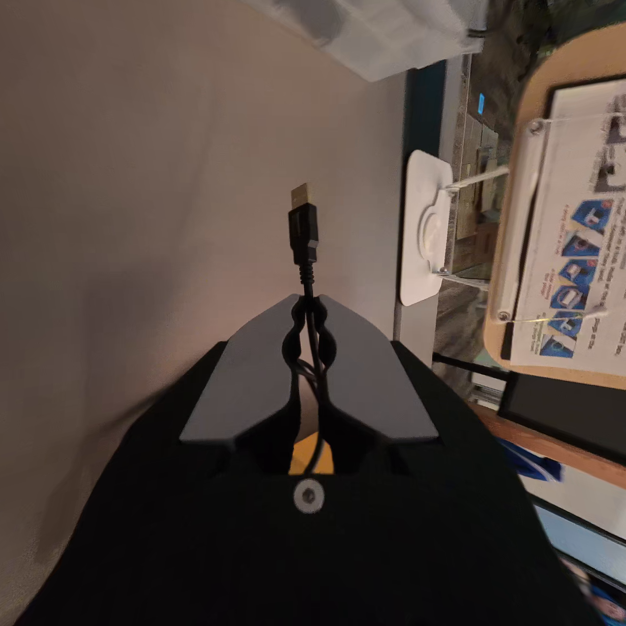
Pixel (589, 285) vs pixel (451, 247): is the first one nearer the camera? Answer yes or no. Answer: Yes
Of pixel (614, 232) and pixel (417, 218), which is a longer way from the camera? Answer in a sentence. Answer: Looking at pixel (614, 232) and pixel (417, 218), the one further back is pixel (417, 218).
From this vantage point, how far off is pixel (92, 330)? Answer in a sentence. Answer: Measured from the camera, pixel (92, 330) is 15.3 centimeters away.
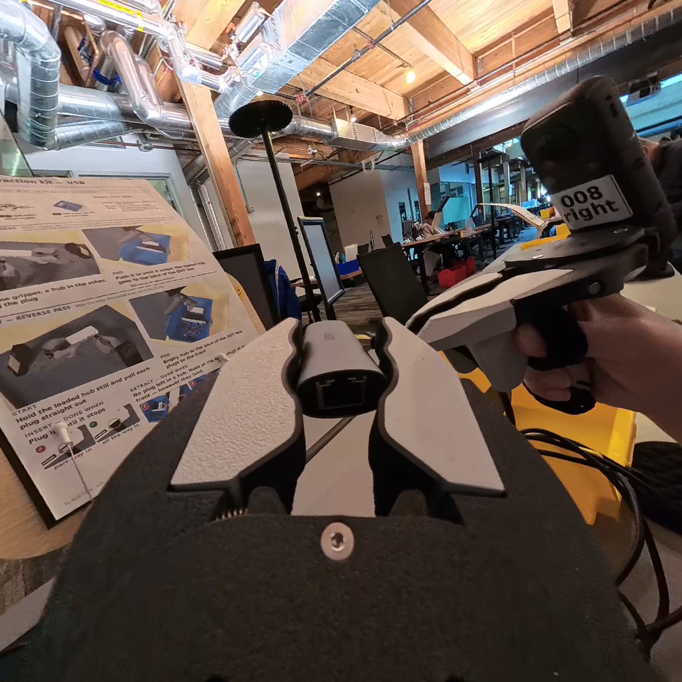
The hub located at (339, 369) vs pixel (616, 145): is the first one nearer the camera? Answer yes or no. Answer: Yes
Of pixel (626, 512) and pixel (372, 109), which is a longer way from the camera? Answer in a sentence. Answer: Looking at pixel (626, 512) and pixel (372, 109), the one further back is pixel (372, 109).
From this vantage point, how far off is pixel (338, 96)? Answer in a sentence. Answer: Measured from the camera, pixel (338, 96) is 411.4 centimeters away.
